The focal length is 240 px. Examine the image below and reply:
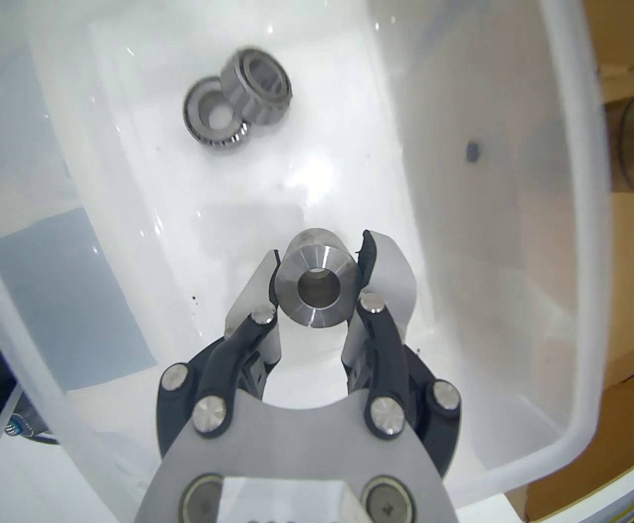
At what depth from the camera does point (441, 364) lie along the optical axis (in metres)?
0.181

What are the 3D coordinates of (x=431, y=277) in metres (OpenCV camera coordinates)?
(0.086, 0.018, 0.163)

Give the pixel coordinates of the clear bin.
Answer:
[590, 246]

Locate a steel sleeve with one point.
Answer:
(318, 291)

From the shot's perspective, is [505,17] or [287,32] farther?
[287,32]

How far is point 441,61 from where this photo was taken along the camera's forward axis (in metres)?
0.098

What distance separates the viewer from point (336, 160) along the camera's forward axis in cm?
15.0

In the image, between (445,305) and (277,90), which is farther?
(445,305)

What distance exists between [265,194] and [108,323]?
0.150 meters

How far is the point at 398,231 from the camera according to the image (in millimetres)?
160

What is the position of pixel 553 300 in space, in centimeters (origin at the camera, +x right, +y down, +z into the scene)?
(9.3, 1.9, 8.3)

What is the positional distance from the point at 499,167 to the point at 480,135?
16 millimetres

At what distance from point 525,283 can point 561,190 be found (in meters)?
0.042

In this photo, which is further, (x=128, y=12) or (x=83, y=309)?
(x=83, y=309)

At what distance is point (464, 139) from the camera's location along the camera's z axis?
0.334 feet

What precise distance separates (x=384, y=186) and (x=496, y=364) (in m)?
0.124

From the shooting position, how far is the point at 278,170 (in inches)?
5.90

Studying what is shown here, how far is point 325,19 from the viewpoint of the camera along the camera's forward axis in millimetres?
133

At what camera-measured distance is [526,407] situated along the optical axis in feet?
0.348
